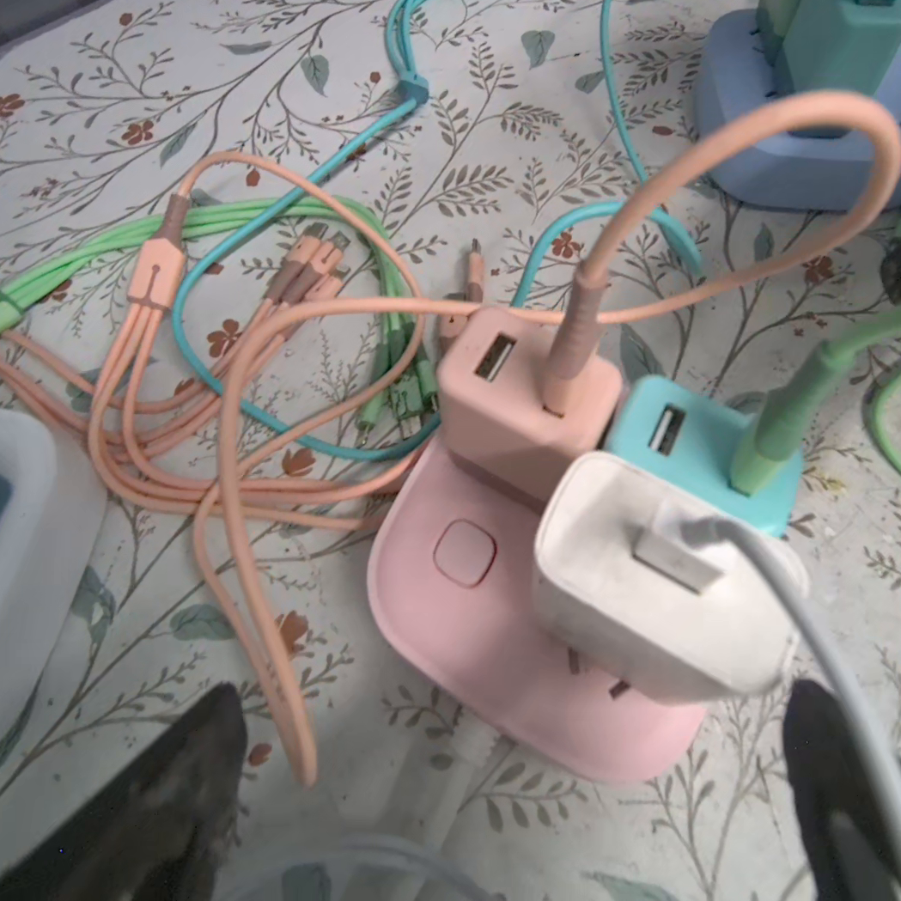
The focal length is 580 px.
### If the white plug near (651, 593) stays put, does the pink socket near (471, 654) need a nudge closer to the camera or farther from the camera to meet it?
Closer.

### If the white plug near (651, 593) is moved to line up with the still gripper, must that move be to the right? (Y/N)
N.

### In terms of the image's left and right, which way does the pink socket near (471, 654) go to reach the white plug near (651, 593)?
Right.

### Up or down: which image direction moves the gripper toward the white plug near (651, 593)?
Up.

